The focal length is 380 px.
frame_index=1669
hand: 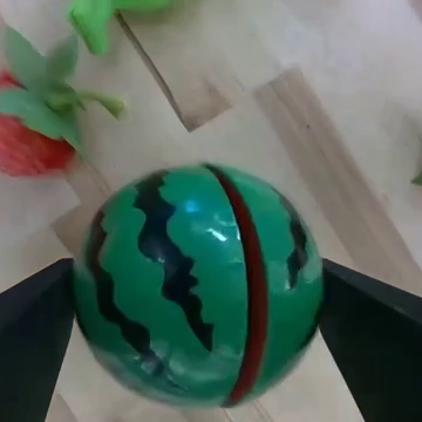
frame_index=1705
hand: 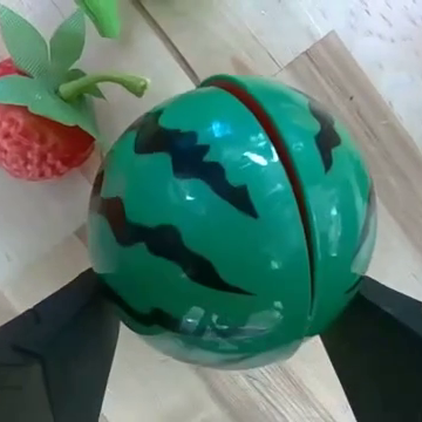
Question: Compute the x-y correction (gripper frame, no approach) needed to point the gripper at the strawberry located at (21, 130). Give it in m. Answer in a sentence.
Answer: It needs 0.050 metres left and 0.041 metres up.

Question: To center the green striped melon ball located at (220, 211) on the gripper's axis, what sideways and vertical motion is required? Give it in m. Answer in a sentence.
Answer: 0.005 metres left and 0.032 metres up should do it.

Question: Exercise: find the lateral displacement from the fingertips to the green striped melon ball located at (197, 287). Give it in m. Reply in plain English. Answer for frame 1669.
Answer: 0.004 metres left to line up with the green striped melon ball located at (197, 287).

